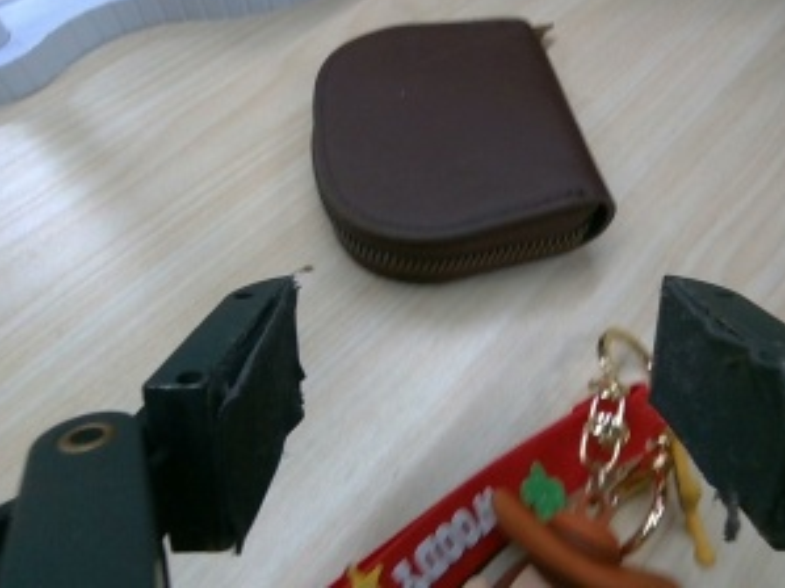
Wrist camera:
Input: Please work out how wide the brown zip pouch at (445, 143) is.
(A) 8.8 centimetres
(B) 16.0 centimetres
Output: (A)
